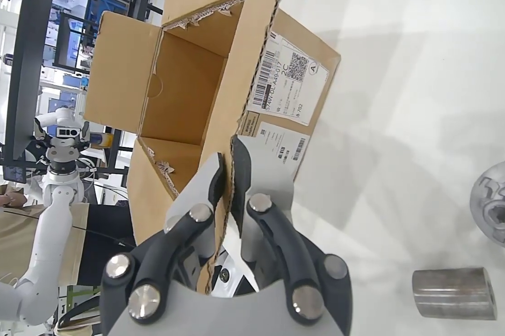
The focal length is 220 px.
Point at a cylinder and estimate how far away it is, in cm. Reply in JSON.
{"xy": [453, 293], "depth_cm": 15.2}
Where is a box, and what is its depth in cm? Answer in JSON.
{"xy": [179, 75], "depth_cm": 47.3}
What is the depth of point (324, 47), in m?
0.26
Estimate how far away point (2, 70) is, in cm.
376.3
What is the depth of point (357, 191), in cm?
25.4
